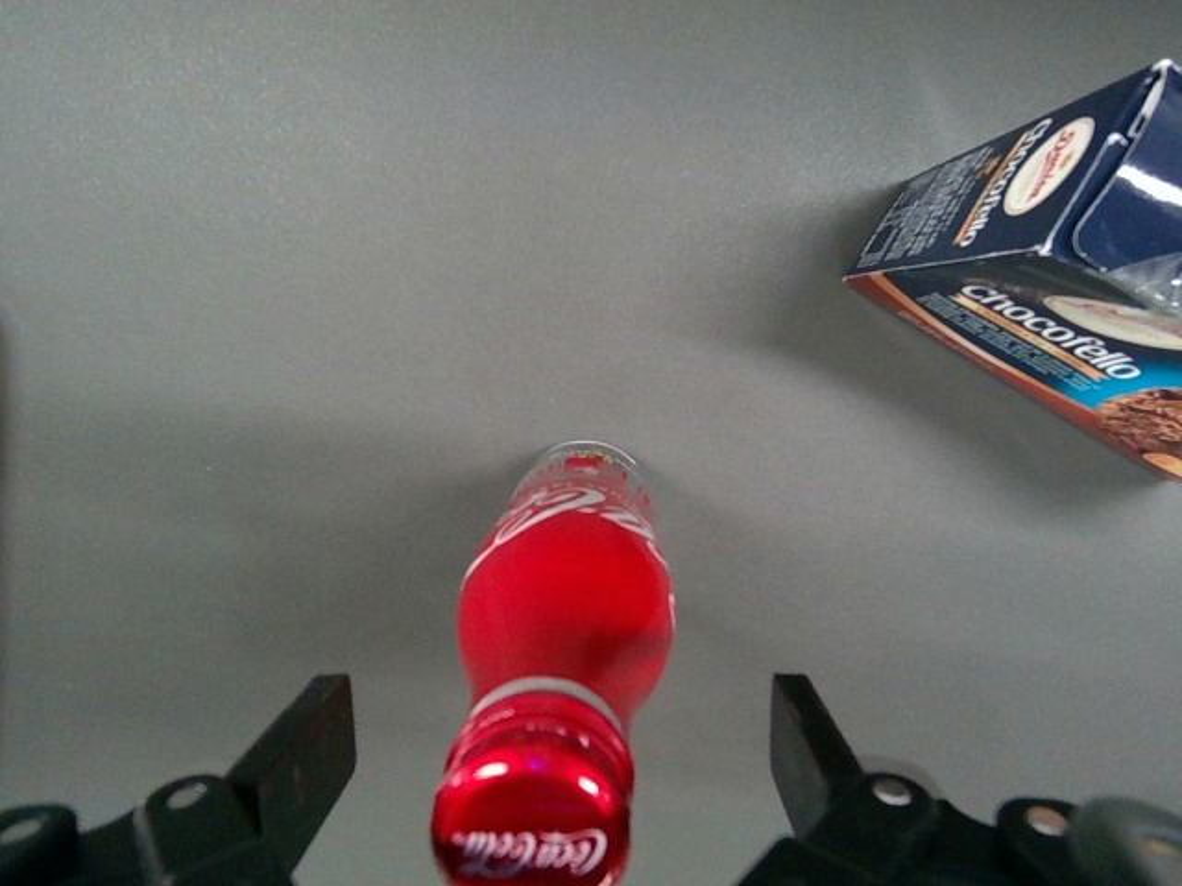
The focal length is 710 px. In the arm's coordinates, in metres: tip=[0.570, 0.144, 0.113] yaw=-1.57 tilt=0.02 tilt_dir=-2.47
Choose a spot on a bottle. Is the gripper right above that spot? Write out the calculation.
Bottle: at (567, 589)
Going straight down, the gripper lands at: (572, 531)
Gap right in the image ≈ 0.004 m
Gap up in the image ≈ 0.024 m (measured in the arm's xy plane; from this camera angle, the point appears below the landing spot)
Image right, in the arm's axes = (cos(yaw), sin(yaw)) = (cos(-1.57), sin(-1.57)) = (0.001, -1.000)
Image up, in the arm's axes = (-sin(yaw), cos(yaw)) = (1.000, 0.001)
Move = gap right × image right + gap up × image up = 0.004 × (0.001, -1.000) + 0.024 × (1.000, 0.001) = (0.024, -0.004) m
New position = tip + move = (0.570, 0.144) + (0.024, -0.004) = (0.594, 0.140) m
Length of the move = √(0.024² + (-0.004)²) = 0.024 m
Lined up (within 0.02 m)? 0.024 ≥ 0.02, so no
